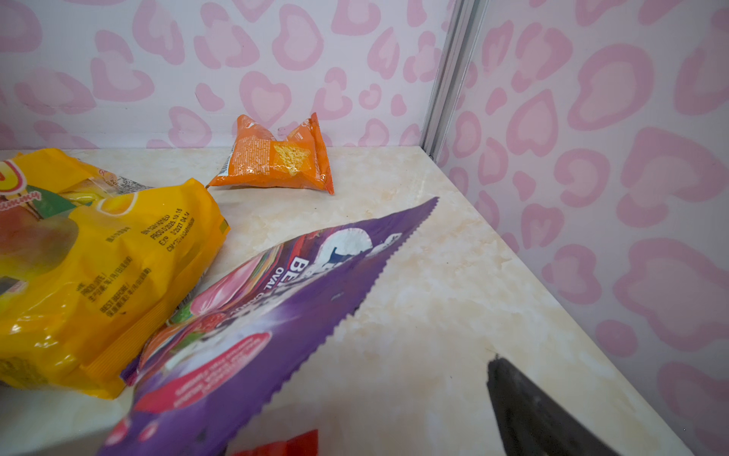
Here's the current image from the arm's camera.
How far off is pixel 332,38 from whoever took this picture (centimeters)? No need to be exact. Answer: 37 centimetres.
please estimate depth for pixel 127,403
Use centimeters. No need to be exact. Answer: 15 centimetres.
Is pixel 73,111 nearer the camera than pixel 233,398, or is it the reverse? Answer: Pixel 233,398.
How far away from the viewer does pixel 538,378 sit (centimeters)? No need to be exact. Answer: 19 centimetres.
Let me know the depth of pixel 433,60. Use centimeters. No need to be exact. Answer: 42 centimetres.
Next, the distance between pixel 233,398 and pixel 73,111. Use centimeters. No need to be exact. Answer: 48 centimetres.
Tell me the distance from the viewpoint to pixel 139,103. Use centimeters. No need to be exact. Answer: 35 centimetres.
Find the real distance, not the image one, between pixel 538,378 and pixel 127,403. Use centimeters. No need to be exact. Answer: 28 centimetres.
